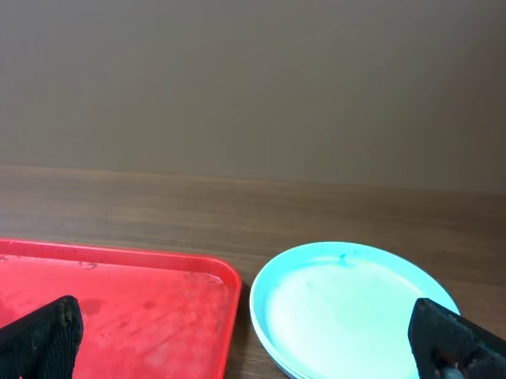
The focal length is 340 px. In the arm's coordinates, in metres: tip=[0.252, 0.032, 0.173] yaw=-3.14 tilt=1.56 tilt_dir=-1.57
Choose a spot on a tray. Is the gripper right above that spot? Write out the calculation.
Tray: pixel (158, 298)
Going straight down, the gripper lands: below the picture
Offset right in the picture ≈ -0.091 m
Offset up in the picture ≈ 0.200 m
Picture right, in the arm's axes = (cos(yaw), sin(yaw)) = (cos(-3.14), sin(-3.14)) = (-1.000, -0.002)
Picture up, in the arm's axes = (-sin(yaw), cos(yaw)) = (0.002, -1.000)
Move = offset right × picture right + offset up × picture up = -0.091 × (-1.000, -0.002) + 0.200 × (0.002, -1.000) = (0.091, -0.200) m
New position = tip + move = (0.252, 0.032) + (0.091, -0.200) = (0.343, -0.168) m
Distance to move = √(0.091² + (-0.200)²) = 0.220 m
Lined up (within 0.02 m)? 0.220 ≥ 0.02, so no
